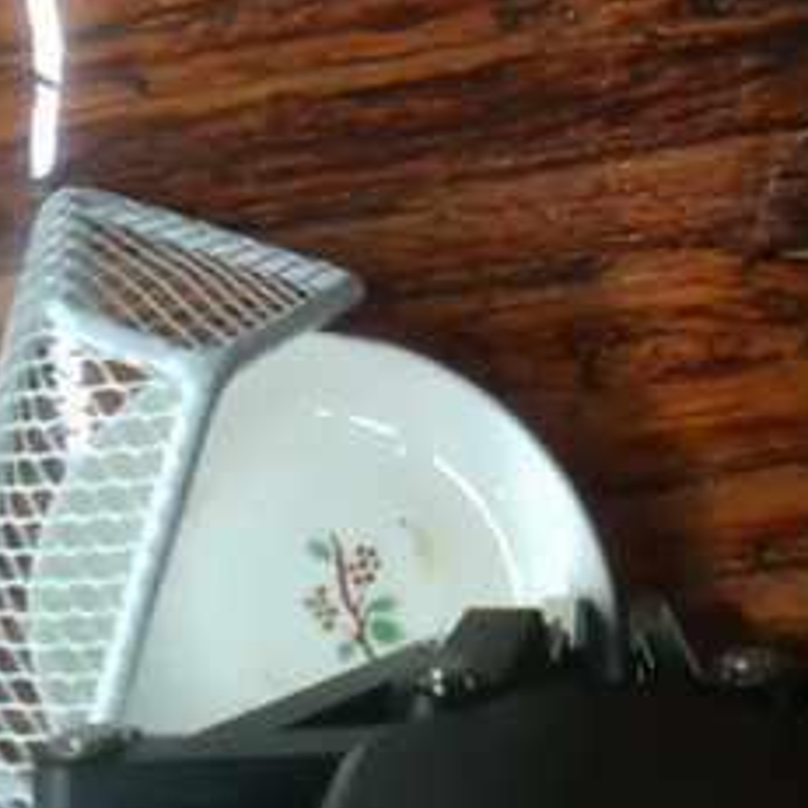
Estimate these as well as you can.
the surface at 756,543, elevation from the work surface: 0.00 m
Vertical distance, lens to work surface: 0.26 m
